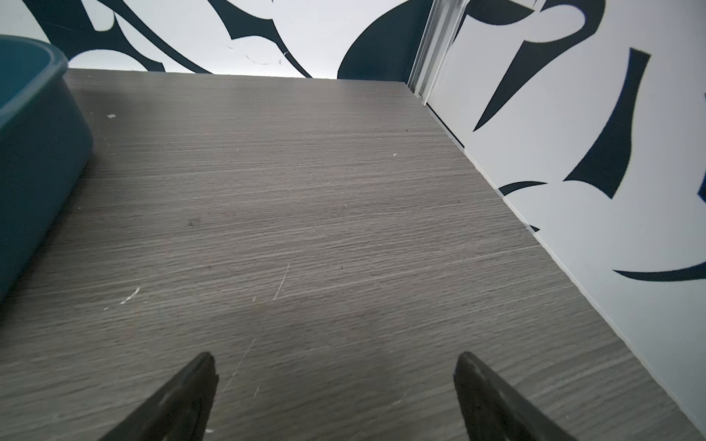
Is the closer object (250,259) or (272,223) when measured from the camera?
(250,259)

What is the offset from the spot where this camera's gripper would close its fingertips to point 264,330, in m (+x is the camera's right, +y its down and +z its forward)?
(-0.048, 0.012, 0.058)

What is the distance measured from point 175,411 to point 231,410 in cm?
6.9

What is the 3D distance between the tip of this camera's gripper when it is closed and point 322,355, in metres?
0.06

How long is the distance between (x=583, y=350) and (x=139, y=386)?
280 millimetres

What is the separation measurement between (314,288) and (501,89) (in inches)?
13.96

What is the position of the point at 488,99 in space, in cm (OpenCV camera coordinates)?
(21.3, -16.6, 35.4)

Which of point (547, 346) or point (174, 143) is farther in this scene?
point (174, 143)

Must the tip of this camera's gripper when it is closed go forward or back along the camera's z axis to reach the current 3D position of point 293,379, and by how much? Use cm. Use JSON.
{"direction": "forward", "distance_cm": 4.4}

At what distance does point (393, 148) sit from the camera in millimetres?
303

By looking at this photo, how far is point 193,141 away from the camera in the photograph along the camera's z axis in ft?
0.85

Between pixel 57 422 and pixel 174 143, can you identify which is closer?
pixel 57 422

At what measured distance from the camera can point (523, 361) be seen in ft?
0.54

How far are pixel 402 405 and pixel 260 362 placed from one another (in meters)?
0.08

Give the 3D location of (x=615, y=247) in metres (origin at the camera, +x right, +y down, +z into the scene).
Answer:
(0.265, 0.023, 0.237)

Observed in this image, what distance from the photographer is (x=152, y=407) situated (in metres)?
0.07

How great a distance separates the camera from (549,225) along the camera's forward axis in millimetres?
293

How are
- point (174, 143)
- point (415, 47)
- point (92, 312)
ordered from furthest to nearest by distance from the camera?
point (415, 47) → point (174, 143) → point (92, 312)

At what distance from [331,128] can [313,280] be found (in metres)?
0.20

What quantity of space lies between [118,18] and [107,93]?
0.344ft

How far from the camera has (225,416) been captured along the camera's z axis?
12.5 centimetres

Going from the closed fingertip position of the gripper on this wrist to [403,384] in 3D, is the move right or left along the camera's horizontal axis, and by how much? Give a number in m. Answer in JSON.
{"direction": "right", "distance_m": 0.036}

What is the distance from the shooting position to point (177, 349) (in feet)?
0.46

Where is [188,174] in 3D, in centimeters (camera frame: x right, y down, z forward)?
(-13.9, -4.2, 22.7)

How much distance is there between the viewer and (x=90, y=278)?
158 millimetres

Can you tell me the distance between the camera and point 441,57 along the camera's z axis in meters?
0.42

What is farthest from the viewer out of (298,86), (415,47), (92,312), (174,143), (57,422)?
(415,47)
